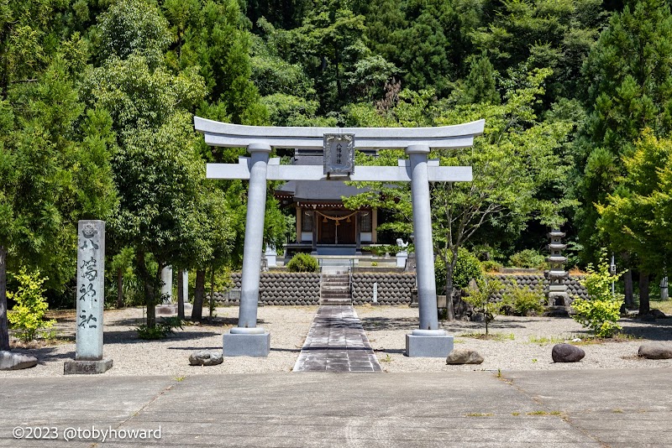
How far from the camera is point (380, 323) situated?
22.0 metres

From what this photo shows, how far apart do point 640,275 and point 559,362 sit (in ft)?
38.5

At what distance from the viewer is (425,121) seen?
72.5 feet

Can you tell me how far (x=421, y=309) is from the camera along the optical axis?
1402 cm

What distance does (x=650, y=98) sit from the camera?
24.4m

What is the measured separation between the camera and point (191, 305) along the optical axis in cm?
2639

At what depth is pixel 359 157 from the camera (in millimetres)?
20969

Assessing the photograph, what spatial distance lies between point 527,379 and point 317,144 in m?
6.27

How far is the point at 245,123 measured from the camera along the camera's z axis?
2138 cm

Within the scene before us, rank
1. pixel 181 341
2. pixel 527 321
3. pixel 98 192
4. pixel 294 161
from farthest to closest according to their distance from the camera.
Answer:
pixel 294 161
pixel 527 321
pixel 181 341
pixel 98 192

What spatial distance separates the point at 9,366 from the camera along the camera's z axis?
11.9m

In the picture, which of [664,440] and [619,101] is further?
[619,101]

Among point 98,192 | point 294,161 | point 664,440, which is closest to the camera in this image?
point 664,440

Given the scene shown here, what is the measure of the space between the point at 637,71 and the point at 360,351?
657 inches

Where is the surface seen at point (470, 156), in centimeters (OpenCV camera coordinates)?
(381, -191, 2022)

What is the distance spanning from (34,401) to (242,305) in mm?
5764

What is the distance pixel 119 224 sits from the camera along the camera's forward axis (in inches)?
602

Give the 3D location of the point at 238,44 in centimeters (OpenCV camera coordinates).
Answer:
(-298, -554, 2198)

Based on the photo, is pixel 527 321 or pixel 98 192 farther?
pixel 527 321

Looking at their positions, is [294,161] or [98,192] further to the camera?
[294,161]

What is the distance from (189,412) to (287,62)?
41.3 metres

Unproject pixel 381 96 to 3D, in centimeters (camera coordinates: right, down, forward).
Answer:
(305, -848, 4766)

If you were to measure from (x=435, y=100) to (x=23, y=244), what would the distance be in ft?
116
